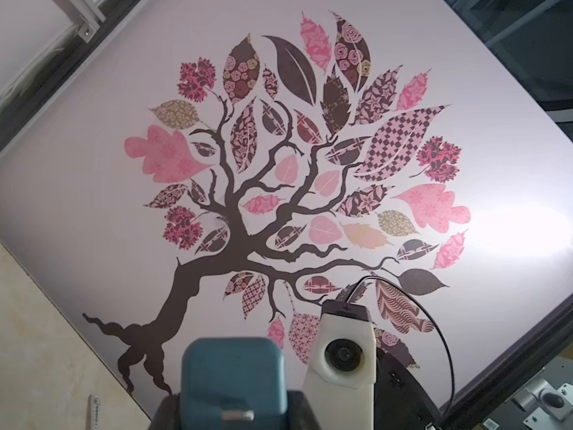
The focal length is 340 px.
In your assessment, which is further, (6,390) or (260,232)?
(260,232)

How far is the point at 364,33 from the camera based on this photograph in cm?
72.2

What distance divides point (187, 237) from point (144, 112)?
0.858ft

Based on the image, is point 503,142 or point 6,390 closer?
point 6,390

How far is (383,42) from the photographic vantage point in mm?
725

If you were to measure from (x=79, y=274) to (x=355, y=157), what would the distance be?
621mm

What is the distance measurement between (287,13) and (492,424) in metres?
0.921

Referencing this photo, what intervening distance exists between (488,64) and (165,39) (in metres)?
0.642

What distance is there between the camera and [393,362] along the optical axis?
0.980ft

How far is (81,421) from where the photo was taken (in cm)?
47.4

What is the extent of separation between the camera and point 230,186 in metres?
0.699

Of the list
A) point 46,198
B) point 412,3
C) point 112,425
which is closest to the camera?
point 112,425

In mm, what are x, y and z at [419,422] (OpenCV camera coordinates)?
(96, 146, 275)

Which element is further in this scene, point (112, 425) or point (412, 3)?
point (412, 3)

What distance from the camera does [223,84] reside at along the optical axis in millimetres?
696

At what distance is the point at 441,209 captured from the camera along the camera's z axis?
0.739 meters

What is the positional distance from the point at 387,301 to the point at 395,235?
125 millimetres

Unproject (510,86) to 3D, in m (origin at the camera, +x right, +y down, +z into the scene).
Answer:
(0.420, -0.230, 0.746)

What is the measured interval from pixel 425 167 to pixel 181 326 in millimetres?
581

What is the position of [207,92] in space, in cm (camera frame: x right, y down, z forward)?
(-16.6, -23.8, 69.3)

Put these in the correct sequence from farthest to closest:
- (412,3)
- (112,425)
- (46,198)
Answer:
(412,3)
(46,198)
(112,425)

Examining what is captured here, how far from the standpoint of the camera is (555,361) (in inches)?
33.03

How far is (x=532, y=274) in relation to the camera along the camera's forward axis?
2.482 feet
